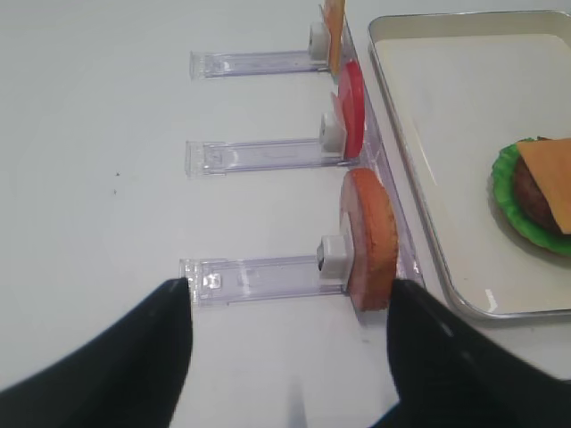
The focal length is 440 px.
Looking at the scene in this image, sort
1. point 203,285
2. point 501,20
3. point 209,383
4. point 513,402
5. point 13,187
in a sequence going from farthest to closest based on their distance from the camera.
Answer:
point 501,20 → point 13,187 → point 203,285 → point 209,383 → point 513,402

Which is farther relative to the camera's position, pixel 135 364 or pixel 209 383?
pixel 209 383

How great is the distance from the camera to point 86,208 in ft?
1.295

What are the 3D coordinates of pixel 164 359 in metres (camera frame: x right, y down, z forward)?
(-0.027, 0.036, 0.096)

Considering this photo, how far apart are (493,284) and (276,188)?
193mm

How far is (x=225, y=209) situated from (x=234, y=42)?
0.787 feet

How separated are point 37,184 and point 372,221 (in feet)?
1.072

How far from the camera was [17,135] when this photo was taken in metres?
0.449

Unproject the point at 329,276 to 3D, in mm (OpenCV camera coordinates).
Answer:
(30, 58, 306)

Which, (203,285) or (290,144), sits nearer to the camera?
(203,285)

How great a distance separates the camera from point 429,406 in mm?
92

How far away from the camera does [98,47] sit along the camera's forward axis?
0.526 m

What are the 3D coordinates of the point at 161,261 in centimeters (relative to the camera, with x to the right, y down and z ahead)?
(-10.3, 5.6, 36.1)

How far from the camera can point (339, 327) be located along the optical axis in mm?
320

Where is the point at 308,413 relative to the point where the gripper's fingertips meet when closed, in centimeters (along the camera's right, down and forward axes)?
(1.3, 11.5, 16.6)

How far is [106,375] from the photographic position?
7.1 centimetres

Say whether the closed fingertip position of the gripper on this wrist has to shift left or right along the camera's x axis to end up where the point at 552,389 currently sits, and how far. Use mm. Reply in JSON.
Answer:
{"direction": "right", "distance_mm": 41}

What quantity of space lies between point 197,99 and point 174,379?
40.0cm

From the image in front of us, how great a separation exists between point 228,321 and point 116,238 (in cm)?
12.7

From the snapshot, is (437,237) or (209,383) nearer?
(209,383)

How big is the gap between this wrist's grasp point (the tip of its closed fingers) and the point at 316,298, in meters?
0.220

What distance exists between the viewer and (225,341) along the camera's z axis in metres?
0.318

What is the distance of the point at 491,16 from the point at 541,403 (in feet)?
1.741

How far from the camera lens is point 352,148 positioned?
38.8 centimetres

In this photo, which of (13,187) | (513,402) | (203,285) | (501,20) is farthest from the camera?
(501,20)

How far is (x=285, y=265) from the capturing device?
1.154ft

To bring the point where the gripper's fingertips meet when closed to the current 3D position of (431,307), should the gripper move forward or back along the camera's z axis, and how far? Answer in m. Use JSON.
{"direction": "back", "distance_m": 0.022}
